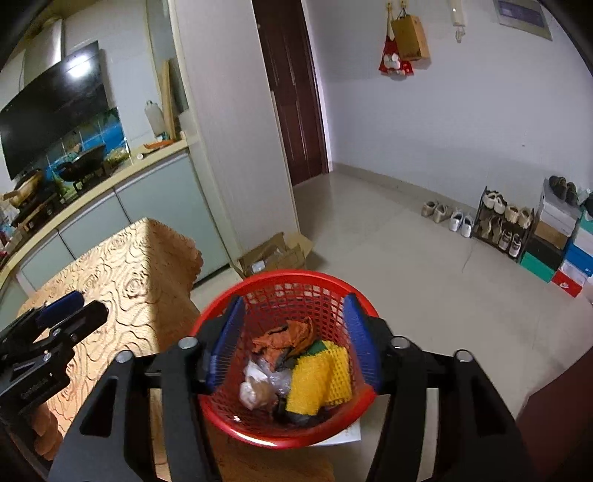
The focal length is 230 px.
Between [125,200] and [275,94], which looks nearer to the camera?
[125,200]

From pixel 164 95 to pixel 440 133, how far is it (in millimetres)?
1673

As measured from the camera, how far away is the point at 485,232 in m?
1.05

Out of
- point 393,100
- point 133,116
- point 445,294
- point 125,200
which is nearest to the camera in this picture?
point 125,200

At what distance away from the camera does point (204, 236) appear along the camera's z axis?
113.2 centimetres

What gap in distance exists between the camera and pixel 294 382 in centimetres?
24.7

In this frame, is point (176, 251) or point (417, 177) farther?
point (417, 177)

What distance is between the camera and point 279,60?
1.44 metres

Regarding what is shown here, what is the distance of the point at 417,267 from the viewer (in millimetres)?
1090

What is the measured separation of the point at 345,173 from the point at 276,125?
1.49 meters

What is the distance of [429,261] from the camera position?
1.10 meters

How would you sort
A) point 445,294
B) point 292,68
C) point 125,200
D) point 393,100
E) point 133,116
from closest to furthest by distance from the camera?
point 125,200
point 445,294
point 133,116
point 393,100
point 292,68

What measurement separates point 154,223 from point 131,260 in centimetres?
18.7

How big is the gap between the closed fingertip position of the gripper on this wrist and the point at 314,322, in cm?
18.8

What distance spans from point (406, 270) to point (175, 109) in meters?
1.36

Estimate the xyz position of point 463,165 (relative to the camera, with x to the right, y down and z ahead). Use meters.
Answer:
(1.152, -0.531, 1.184)

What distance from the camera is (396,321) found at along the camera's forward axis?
0.88 metres

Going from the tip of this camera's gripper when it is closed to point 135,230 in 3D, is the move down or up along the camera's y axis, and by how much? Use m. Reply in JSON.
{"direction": "up", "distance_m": 0.070}

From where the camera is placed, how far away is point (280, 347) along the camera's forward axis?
0.887 feet

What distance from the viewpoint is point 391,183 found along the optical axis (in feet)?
5.87

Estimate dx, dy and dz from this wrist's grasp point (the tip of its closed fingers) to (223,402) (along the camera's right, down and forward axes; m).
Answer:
(-0.077, 0.132, 0.061)

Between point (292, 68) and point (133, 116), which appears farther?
point (292, 68)

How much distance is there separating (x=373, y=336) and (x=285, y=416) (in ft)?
0.79

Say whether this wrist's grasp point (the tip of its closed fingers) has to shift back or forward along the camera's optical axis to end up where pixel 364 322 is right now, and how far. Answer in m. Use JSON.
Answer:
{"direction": "back", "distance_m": 0.038}

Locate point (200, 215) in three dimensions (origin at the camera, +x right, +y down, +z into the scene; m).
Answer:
(-0.468, -0.141, 1.064)

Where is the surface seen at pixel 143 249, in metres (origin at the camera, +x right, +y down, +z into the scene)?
(-0.297, 0.011, 0.380)

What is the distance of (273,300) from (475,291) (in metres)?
1.12
